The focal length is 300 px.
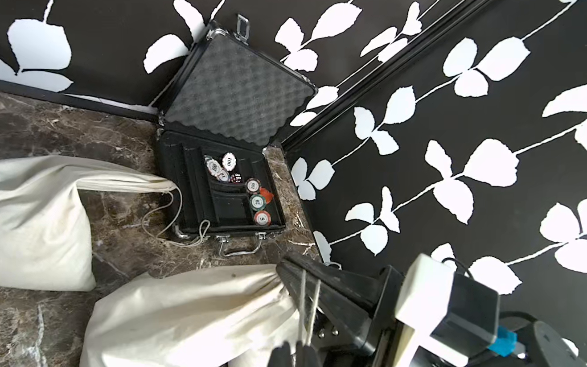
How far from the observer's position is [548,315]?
617mm

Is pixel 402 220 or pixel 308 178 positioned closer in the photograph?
pixel 402 220

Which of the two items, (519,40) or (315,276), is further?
(519,40)

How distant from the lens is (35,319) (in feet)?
1.148

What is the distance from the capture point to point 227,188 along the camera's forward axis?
670 mm

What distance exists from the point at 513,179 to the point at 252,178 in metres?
0.588

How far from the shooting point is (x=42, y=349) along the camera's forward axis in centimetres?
34.2

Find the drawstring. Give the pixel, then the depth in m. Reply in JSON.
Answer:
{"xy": [303, 292], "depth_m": 0.224}

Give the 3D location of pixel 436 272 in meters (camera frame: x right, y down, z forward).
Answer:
(0.081, 0.047, 0.168)

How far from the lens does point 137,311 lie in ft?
1.078

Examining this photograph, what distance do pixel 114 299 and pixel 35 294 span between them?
0.109 meters

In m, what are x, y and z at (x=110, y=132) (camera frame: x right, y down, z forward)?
(-0.321, -0.083, 0.529)

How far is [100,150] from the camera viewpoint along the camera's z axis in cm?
50.2

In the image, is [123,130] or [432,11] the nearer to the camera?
[123,130]

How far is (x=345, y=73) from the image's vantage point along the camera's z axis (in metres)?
0.793

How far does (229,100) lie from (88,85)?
24.4 cm

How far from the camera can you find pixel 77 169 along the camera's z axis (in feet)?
1.113

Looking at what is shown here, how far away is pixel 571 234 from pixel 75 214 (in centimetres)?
84.2
